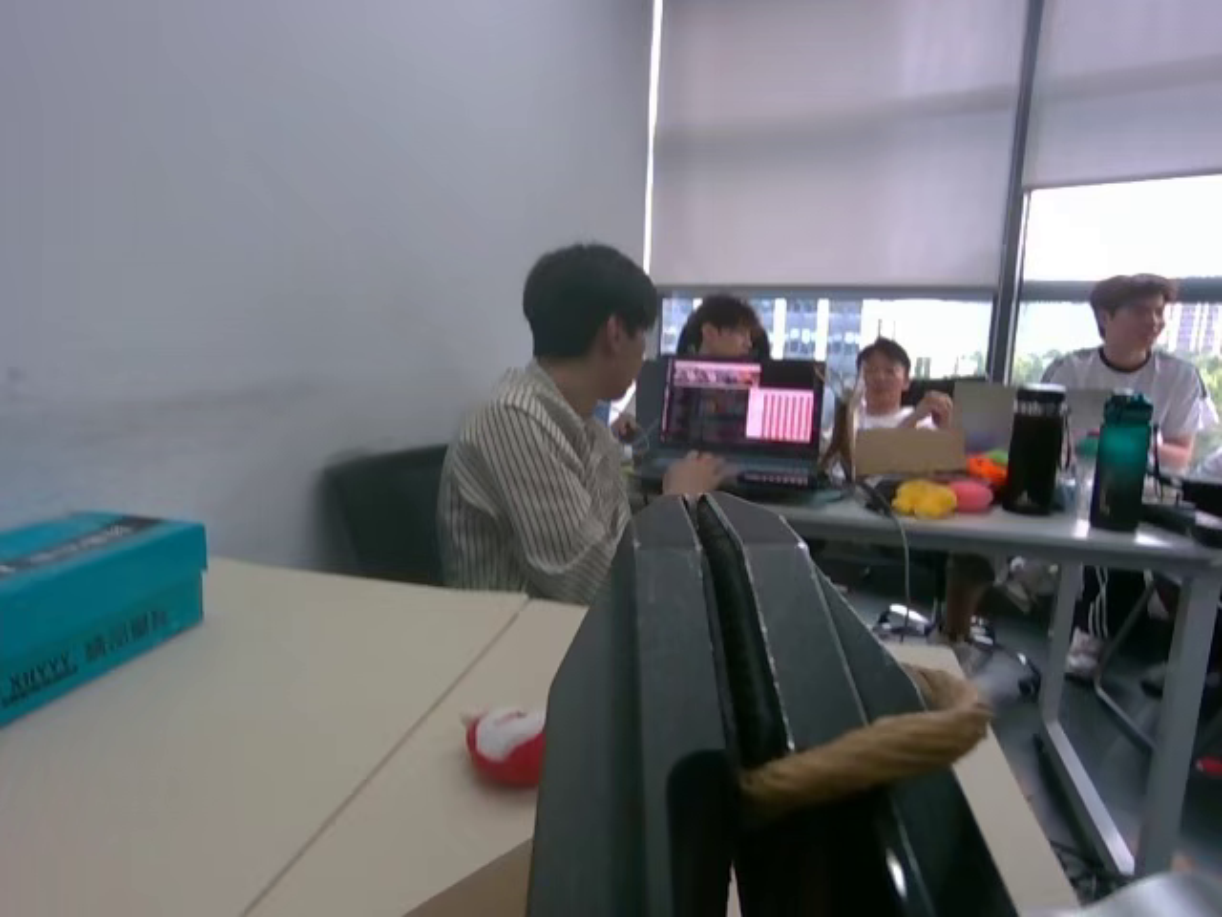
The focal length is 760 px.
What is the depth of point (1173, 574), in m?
1.03
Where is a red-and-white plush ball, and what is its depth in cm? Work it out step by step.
Position in the image: (503, 736)
Edge pixels: (504, 709), (504, 784)
Apparent size = 784 - 709 = 75 px
Physical size: about 4.2 cm
Distance = focal length * physical size / apparent size = 760 * 4.2 / 75 = 42.6 cm
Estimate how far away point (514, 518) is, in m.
0.92
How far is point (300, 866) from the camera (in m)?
0.38
